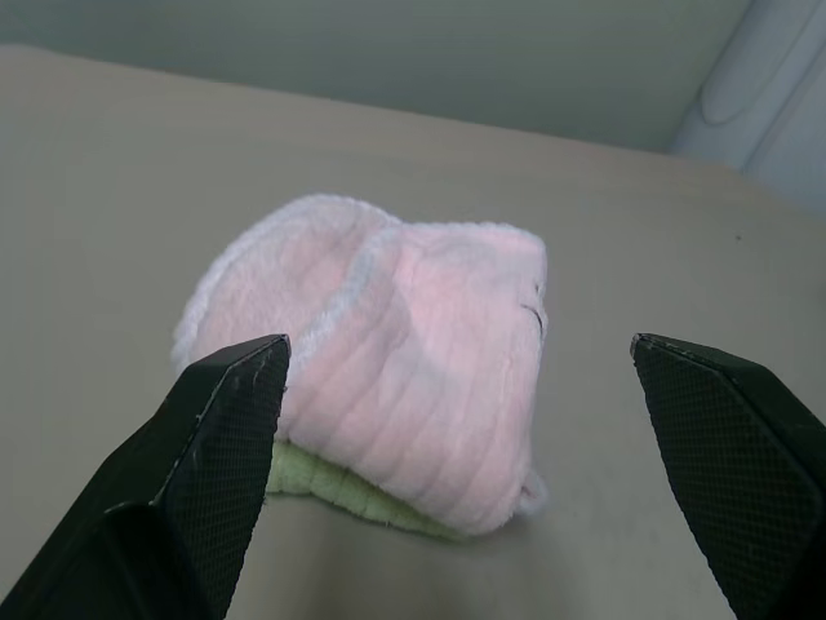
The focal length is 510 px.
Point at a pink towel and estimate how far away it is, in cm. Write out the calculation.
Location: (414, 323)
Edges: (230, 247), (532, 402)
Size in the image = sqrt((532 - 230)**2 + (402 - 247)**2) = 339 px
Physical size ~ 12.5 cm
Distance from the camera = focal length * physical size / size in the image = 510 * 12.5 / 339 = 18.8 cm
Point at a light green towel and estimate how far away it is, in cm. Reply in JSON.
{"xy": [300, 472], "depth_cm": 20.5}
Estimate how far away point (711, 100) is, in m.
1.12
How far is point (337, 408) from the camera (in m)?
0.17
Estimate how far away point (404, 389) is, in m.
0.18
